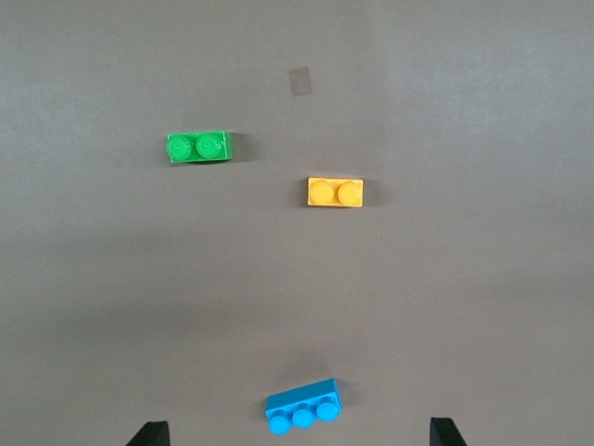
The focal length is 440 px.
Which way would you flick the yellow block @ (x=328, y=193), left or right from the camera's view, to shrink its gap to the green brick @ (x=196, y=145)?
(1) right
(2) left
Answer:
(2) left
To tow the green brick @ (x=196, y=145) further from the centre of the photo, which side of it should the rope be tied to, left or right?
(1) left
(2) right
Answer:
(1) left
